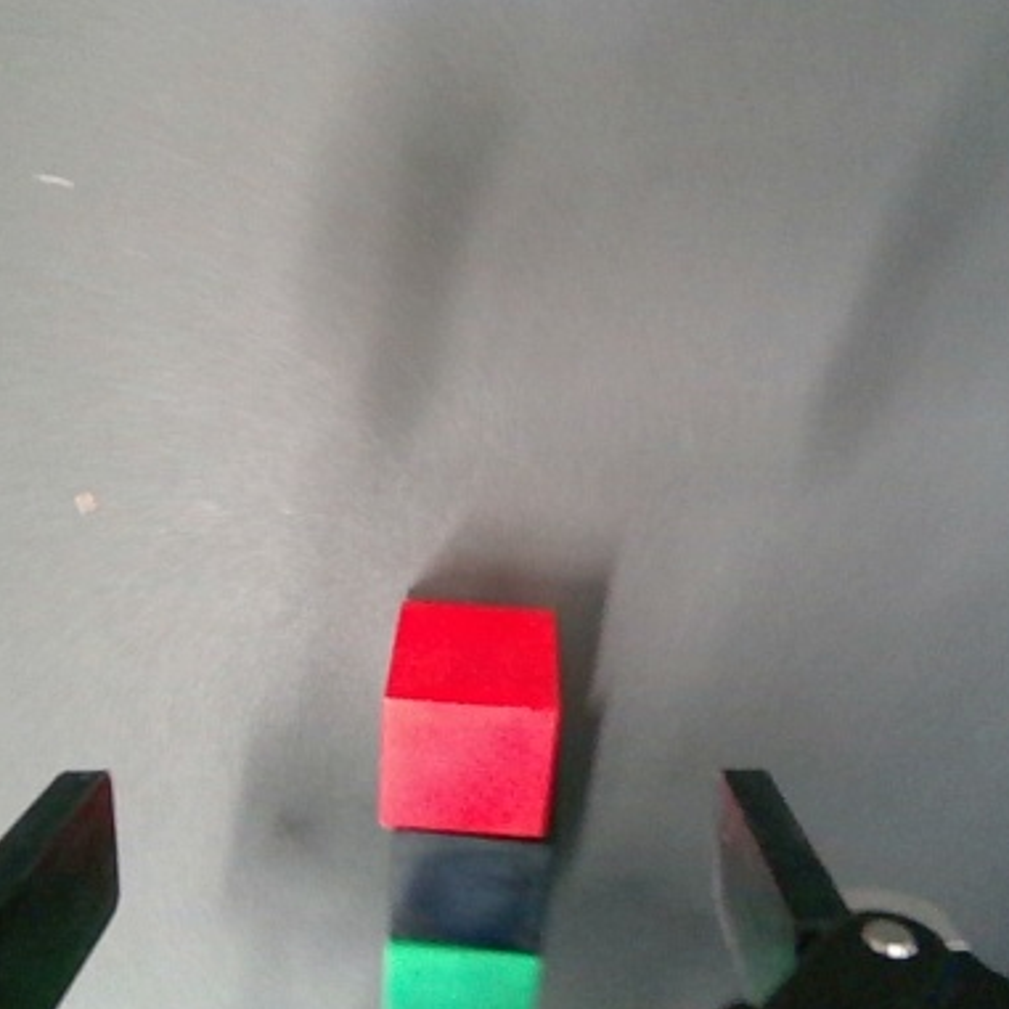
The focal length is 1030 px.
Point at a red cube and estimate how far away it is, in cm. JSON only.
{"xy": [475, 681], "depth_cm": 19.6}
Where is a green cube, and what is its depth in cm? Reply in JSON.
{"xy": [459, 999], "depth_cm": 20.8}
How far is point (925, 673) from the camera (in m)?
0.229
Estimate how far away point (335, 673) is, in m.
0.236
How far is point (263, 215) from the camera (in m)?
0.200
